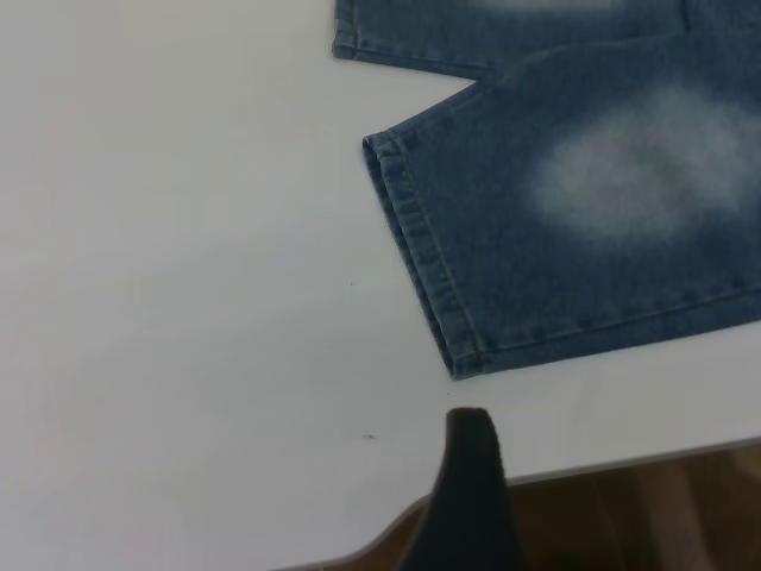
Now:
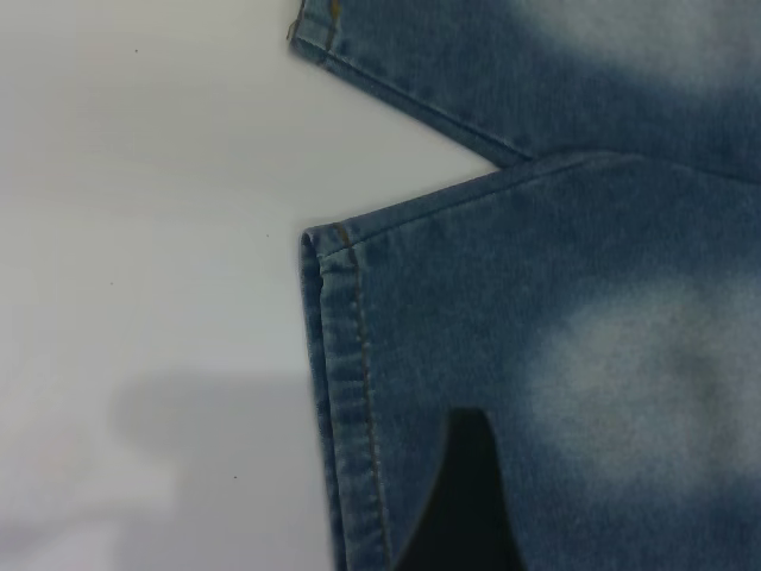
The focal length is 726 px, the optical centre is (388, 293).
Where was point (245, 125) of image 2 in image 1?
[316, 98]
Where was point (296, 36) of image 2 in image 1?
[335, 45]
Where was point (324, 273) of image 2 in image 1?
[379, 157]
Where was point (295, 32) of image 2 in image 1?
[334, 44]
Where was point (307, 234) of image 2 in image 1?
[364, 140]
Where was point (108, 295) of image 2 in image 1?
[263, 202]
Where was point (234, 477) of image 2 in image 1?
[354, 284]
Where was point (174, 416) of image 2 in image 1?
[312, 258]
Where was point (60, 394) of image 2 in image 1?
[248, 258]
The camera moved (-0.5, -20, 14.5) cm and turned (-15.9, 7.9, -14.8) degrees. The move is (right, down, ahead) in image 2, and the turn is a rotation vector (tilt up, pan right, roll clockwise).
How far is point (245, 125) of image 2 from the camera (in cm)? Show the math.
In image 1: (316, 98)
Lens distortion: small
Corrected for the turn = (316, 98) rotated by (15.9, -7.9, 14.8) degrees = (287, -176)
Shift in y = -176 - 125 = -301 px
Pixels from centre = -176 - 293 = -469 px
Depth = (focal length * move down - pixels from centre * move ahead) / shift = (726 * (-20) - (-469) * 14.5) / (-301) = (-14520 - (-6800.5)) / (-301) = -7719.5 / (-301) = 25.6 cm
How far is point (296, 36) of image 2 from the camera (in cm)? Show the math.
In image 1: (335, 45)
Lens distortion: small
Corrected for the turn = (335, 45) rotated by (15.9, -7.9, 14.8) degrees = (323, -236)
Shift in y = -236 - 36 = -272 px
Pixels from centre = -236 - 293 = -529 px
Depth = (focal length * move down - pixels from centre * move ahead) / shift = (726 * (-20) - (-529) * 14.5) / (-272) = (-14520 - (-7670.5)) / (-272) = -6849.5 / (-272) = 25.2 cm
